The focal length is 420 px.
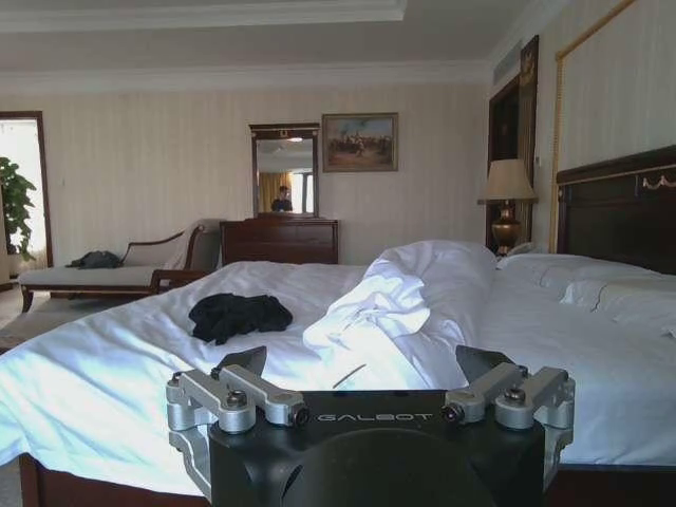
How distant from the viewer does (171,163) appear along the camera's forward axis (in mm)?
4459

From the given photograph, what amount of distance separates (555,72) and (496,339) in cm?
248.0

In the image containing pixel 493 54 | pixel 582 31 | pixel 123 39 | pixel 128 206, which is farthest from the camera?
pixel 128 206

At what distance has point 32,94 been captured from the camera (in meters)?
4.451

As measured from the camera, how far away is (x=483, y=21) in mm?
3354

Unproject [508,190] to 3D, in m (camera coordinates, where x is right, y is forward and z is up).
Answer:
(1.211, 2.975, 0.492)

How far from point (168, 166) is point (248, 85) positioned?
1.220 m

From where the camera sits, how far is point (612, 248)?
6.956 feet

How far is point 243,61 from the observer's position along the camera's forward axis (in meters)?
4.168

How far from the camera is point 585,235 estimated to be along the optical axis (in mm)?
2368

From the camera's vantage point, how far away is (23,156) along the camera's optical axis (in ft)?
15.722

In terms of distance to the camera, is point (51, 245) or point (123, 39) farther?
point (51, 245)

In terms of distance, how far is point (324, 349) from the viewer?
0.858 metres

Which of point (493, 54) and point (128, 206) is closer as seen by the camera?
point (493, 54)

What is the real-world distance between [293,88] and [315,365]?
159.24 inches

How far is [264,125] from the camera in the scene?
4.290 metres

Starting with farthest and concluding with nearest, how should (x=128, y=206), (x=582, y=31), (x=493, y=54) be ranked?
(x=128, y=206)
(x=493, y=54)
(x=582, y=31)

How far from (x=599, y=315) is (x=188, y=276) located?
2.162 metres

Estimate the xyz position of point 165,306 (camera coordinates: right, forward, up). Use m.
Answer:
(-0.559, 1.330, -0.153)

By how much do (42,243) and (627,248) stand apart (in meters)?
5.815

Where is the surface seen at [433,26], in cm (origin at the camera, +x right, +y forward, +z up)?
(78.3, 345.1, 194.0)

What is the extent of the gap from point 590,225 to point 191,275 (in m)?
2.353

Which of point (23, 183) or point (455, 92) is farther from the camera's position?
point (23, 183)
